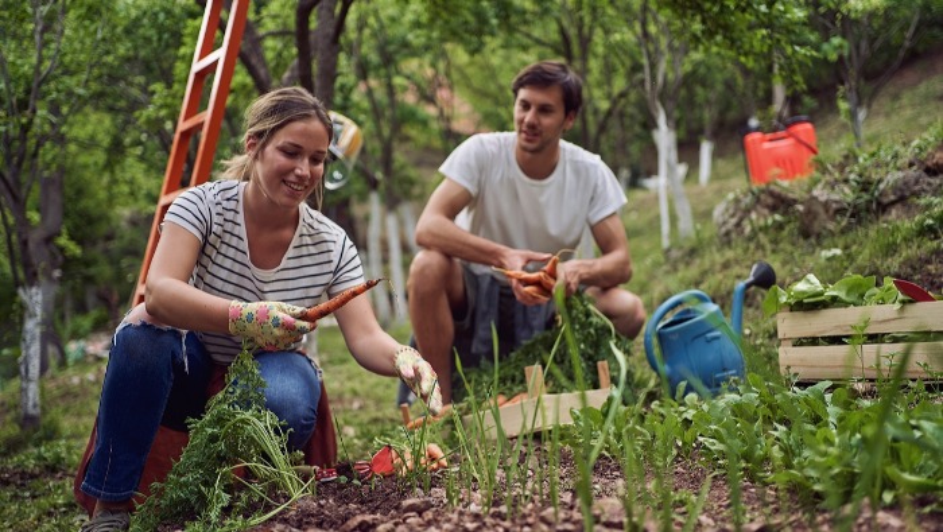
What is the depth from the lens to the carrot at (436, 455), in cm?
225.8
